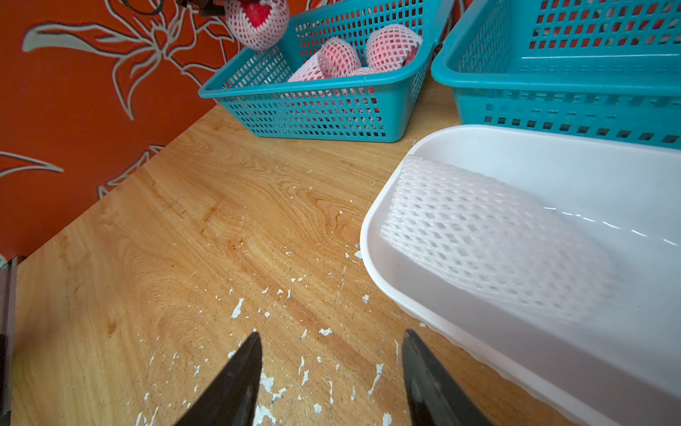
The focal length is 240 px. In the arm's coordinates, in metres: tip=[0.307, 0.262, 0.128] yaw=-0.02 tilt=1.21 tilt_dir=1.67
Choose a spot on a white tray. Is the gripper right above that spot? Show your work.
White tray: pixel (601, 367)
Spot straight below the gripper: (379, 386)
Offset right in the image ≈ 0.140 m
Offset up in the image ≈ 0.005 m
Image right, in the arm's axes = (cos(yaw), sin(yaw)) = (cos(-0.02), sin(-0.02)) = (1.000, -0.020)
Image up, in the arm's axes = (-sin(yaw), cos(yaw)) = (0.020, 1.000)
Move = offset right × image right + offset up × image up = 0.140 × (1.000, -0.020) + 0.005 × (0.020, 1.000) = (0.140, 0.002) m
New position = tip + move = (0.307, 0.262) + (0.140, 0.002) = (0.447, 0.264) m
Distance to move = √(0.140² + 0.002²) = 0.140 m
Lined up (within 0.02 m)? 0.140 ≥ 0.02, so no
